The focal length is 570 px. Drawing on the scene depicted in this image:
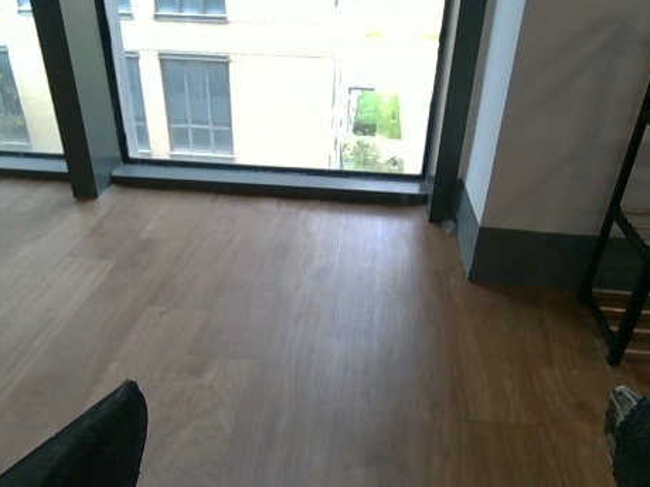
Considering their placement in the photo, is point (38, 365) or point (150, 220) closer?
point (38, 365)

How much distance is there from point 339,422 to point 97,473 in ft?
2.257

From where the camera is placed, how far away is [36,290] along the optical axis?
39.69 inches

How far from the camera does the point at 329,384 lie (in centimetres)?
79.7

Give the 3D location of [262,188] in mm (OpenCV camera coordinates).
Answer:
(-155, -134, 1417)

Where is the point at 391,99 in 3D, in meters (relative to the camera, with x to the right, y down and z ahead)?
(0.166, -0.357, 1.442)

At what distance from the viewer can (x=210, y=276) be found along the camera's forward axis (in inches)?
41.60

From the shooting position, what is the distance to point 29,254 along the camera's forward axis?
1.131 m

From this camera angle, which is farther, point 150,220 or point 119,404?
point 150,220

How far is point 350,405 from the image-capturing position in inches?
29.95

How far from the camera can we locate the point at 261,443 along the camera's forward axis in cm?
70.1

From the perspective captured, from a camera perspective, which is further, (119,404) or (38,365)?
(38,365)

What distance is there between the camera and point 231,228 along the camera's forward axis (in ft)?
4.045

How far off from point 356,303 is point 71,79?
824 mm

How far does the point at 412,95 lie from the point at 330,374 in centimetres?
85.4

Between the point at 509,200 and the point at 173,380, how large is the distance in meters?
0.622

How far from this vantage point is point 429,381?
80.6 centimetres

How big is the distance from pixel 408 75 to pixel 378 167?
0.245m

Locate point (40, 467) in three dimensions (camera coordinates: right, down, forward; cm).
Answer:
(-3.8, 3.0, 7.2)

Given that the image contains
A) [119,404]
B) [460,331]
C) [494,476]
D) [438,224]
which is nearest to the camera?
[119,404]

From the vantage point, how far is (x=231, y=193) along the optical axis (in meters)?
1.424

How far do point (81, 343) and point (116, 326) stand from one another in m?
0.063

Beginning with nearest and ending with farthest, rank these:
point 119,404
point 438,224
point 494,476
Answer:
1. point 119,404
2. point 494,476
3. point 438,224
